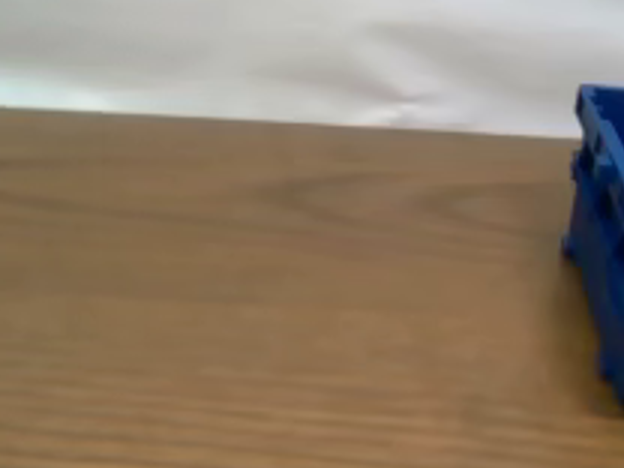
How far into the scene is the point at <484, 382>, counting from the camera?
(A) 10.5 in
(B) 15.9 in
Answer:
(B)
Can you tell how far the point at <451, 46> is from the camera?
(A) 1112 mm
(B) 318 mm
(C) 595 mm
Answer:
(C)
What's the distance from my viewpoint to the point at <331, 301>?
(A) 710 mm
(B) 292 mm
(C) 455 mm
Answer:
(C)
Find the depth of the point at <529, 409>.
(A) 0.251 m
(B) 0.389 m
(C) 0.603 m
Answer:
(B)
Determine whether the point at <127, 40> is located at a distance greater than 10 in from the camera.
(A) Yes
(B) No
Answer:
(A)
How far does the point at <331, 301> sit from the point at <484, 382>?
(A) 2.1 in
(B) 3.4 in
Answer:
(B)
